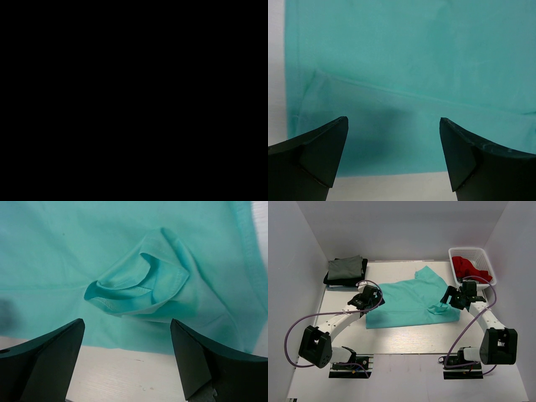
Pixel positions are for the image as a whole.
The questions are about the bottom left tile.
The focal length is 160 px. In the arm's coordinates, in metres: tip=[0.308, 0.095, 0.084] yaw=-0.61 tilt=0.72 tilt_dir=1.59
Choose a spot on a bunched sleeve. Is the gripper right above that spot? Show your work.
Bunched sleeve: at (142, 285)
Spot straight below the gripper: (151, 304)
Error right in the image ≈ -0.016 m
Error up in the image ≈ 0.021 m
Image right, in the arm's axes = (cos(yaw), sin(yaw)) = (cos(-0.61), sin(-0.61)) = (0.820, -0.573)
Image up, in the arm's axes = (-sin(yaw), cos(yaw)) = (0.573, 0.820)
Move = error right · image right + error up · image up = -0.016 · (0.820, -0.573) + 0.021 · (0.573, 0.820) = (-0.001, 0.026) m
Target = tip + move = (0.308, 0.095) + (-0.001, 0.026) = (0.307, 0.121) m
Distance to move = √((-0.001)² + 0.026²) = 0.026 m
Lined up (within 0.02 m)? 0.026 ≥ 0.02, so no
